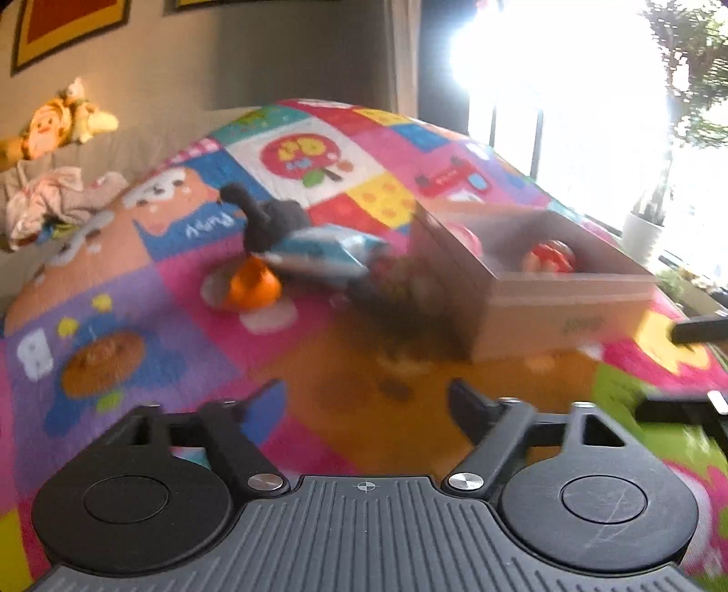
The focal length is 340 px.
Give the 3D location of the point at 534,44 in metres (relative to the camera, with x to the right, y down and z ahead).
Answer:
(1.487, -2.235, 2.061)

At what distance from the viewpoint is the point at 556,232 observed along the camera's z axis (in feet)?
1.239

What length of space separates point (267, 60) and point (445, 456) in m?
1.474

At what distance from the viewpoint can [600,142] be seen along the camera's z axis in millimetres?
2007

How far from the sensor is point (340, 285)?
0.291 meters

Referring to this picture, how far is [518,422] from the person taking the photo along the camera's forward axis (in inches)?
3.30

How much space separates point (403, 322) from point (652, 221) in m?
1.902

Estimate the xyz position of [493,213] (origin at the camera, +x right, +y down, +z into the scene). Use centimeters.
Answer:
(15.6, -10.5, 38.1)

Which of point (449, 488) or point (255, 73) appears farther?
point (255, 73)

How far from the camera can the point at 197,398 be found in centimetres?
19.3

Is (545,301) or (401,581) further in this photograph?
(545,301)

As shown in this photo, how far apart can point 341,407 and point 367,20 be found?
1.270 m

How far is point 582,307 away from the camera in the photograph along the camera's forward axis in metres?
0.223

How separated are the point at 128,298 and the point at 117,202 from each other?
18.5cm

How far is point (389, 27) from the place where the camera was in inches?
32.57

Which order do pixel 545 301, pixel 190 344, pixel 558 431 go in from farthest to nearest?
pixel 190 344 > pixel 545 301 > pixel 558 431

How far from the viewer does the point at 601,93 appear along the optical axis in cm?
178.7

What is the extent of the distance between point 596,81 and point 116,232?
9.974ft

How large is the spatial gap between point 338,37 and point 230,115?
1.914ft

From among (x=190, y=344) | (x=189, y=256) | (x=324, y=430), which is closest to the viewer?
(x=324, y=430)

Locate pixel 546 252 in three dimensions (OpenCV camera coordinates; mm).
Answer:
(185, -49, 310)

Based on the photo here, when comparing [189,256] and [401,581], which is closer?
[401,581]

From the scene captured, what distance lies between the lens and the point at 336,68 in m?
1.185
